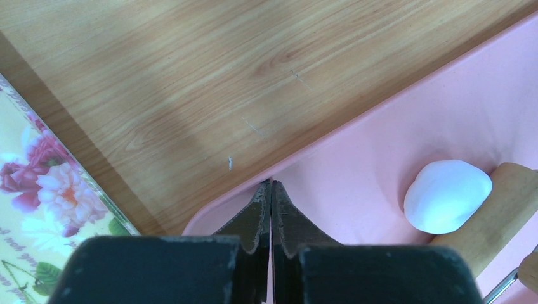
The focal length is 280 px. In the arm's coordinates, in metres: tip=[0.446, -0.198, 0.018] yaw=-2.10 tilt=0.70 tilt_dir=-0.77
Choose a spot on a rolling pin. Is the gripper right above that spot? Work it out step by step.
Rolling pin: at (509, 207)
Where the gripper would land: (269, 183)
Error right in the image ≈ 0.138 m
Error up in the image ≈ -0.014 m
Image right, in the arm's axes = (cos(yaw), sin(yaw)) = (cos(-2.10), sin(-2.10)) = (-0.505, -0.863)
Image up, in the arm's axes = (-sin(yaw), cos(yaw)) = (0.863, -0.505)
Move = error right × image right + error up × image up = 0.138 × (-0.505, -0.863) + (-0.014) × (0.863, -0.505) = (-0.082, -0.112) m
New position = tip + move = (0.446, -0.198) + (-0.082, -0.112) = (0.364, -0.310) m
Length of the move = √((-0.082)² + (-0.112)²) = 0.139 m
Lined up (within 0.02 m)? 0.139 ≥ 0.02, so no
